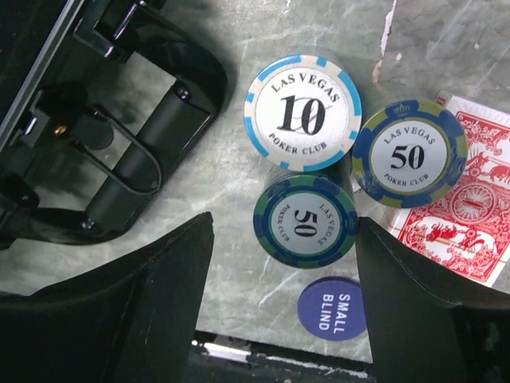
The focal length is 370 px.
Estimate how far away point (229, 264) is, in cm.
22.9
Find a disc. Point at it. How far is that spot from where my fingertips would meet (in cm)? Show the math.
Where the fingertips would meet: pixel (281, 223), depth ≈ 14.9 cm
Disc: pixel (410, 146), depth ≈ 12.7 cm
Forward = object depth - fingertip depth = 12.7 - 14.9 = -2.2 cm
Right of the fingertips ≈ 4.5 cm
Down from the fingertips ≈ -2.9 cm
Straight-line distance = √(forward² + right² + down²) = √((-2.2)² + 4.5² + (-2.9)²) = 5.8 cm
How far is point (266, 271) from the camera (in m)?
0.229
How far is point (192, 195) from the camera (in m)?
0.214
